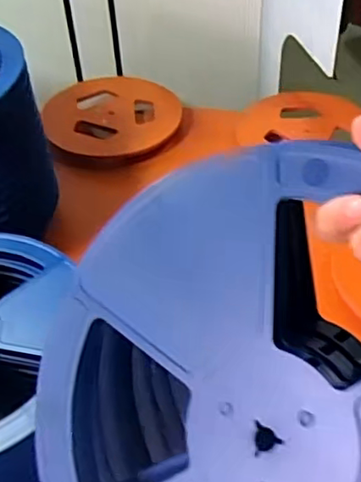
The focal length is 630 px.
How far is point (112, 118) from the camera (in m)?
1.197
